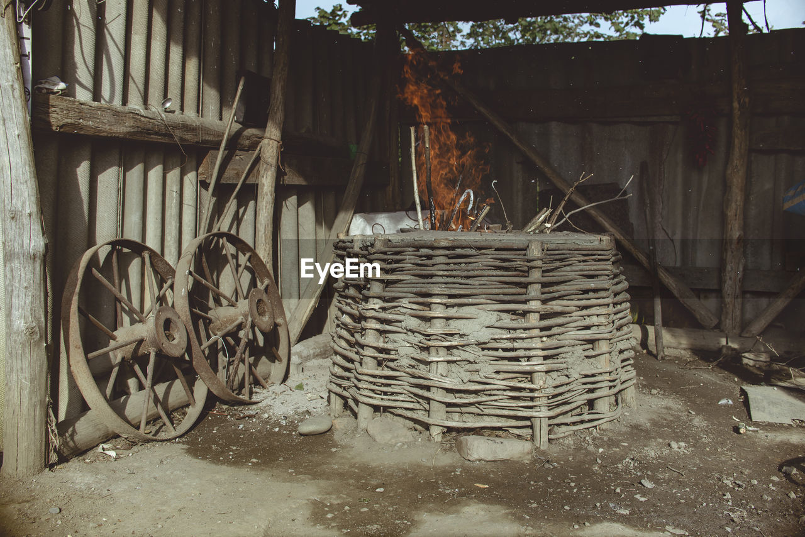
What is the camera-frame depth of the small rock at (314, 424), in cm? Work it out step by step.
Opposite edges: (297, 428), (332, 423)
Real size across the line of sight ≈ 24.9 cm
Size in the image = √((332 - 297)² + (428 - 423)²) = 35 px
Focal length ≈ 580 px
Distance from the camera = focal length · real size / size in the image = 580 · 24.9 / 35 = 412.6 cm
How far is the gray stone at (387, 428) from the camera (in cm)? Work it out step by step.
Opposite edges: (366, 431), (411, 433)
Real size across the line of sight ≈ 30.3 cm
Size in the image = √((411 - 366)² + (433 - 431)²) = 45 px
Distance from the camera = focal length · real size / size in the image = 580 · 30.3 / 45 = 390.5 cm
